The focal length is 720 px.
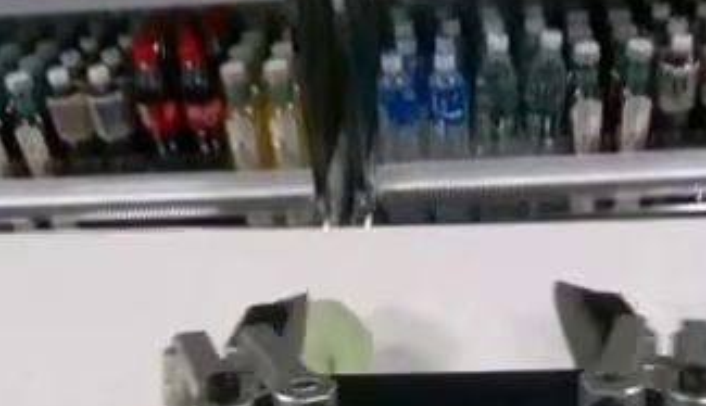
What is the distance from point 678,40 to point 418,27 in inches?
16.81

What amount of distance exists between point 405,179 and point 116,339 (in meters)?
0.837

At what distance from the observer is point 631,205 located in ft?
3.678

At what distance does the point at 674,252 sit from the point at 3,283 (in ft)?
1.133

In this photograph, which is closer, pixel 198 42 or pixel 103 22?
pixel 198 42

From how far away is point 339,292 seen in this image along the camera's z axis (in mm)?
358

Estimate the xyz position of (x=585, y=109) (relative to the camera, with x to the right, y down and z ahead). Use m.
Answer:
(0.363, -0.145, 1.087)

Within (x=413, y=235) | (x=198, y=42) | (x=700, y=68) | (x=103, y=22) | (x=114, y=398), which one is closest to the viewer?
(x=114, y=398)

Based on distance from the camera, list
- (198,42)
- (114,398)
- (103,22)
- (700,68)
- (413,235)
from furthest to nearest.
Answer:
(103,22) → (198,42) → (700,68) → (413,235) → (114,398)

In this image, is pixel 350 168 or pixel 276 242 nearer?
pixel 276 242

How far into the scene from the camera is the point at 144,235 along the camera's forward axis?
1.360ft

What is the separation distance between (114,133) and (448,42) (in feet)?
1.865

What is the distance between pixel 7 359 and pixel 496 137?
35.37 inches

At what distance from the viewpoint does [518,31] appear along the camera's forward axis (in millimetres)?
1152

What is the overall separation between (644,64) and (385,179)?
43.9 cm

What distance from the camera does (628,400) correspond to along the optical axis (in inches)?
6.24

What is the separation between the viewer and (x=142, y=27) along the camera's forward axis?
123.1cm

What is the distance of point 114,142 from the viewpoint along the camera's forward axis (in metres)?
1.231

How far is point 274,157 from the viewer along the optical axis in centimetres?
122.3

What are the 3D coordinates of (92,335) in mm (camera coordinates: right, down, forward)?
(-121, 61, 355)

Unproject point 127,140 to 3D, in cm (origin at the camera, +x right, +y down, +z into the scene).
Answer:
(-37.2, -10.7, 123.0)

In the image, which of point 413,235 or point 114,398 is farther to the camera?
point 413,235

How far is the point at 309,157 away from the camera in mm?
1199
